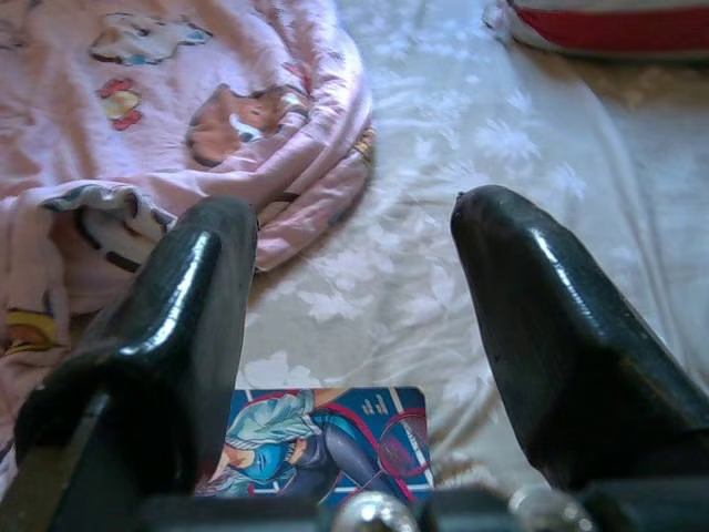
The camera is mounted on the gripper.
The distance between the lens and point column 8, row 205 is 14.0 inches.
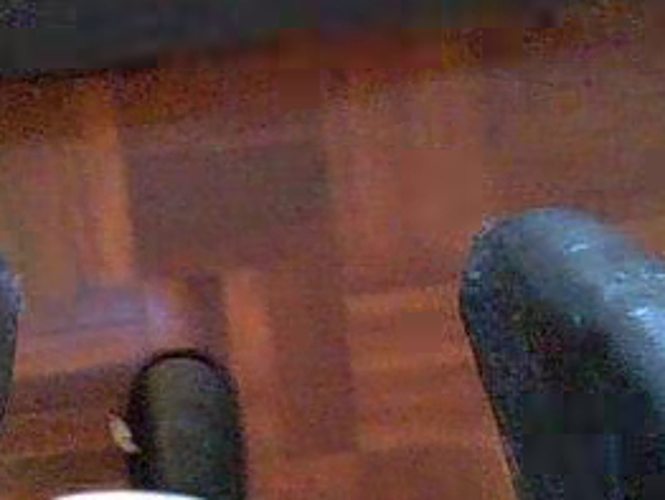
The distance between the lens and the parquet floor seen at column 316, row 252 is 25.8 inches.
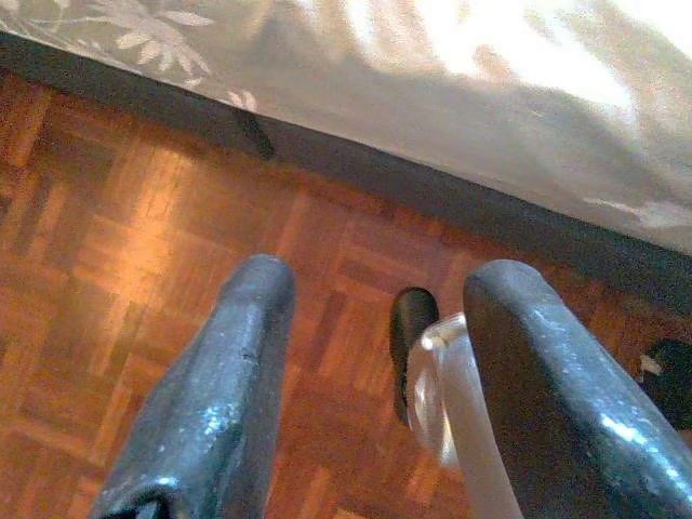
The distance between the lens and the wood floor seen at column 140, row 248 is 27.8 inches.
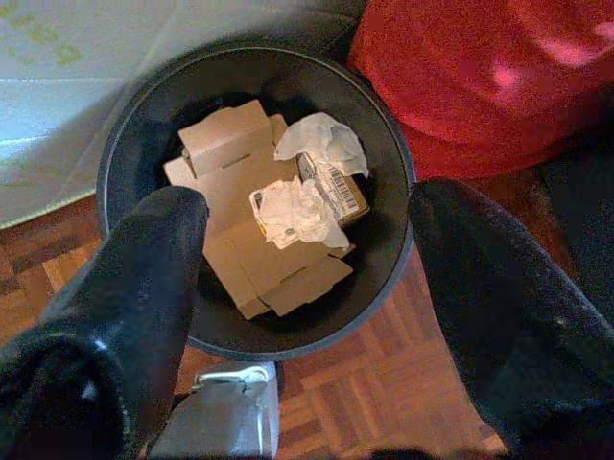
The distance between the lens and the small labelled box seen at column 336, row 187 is 18.4 inches.
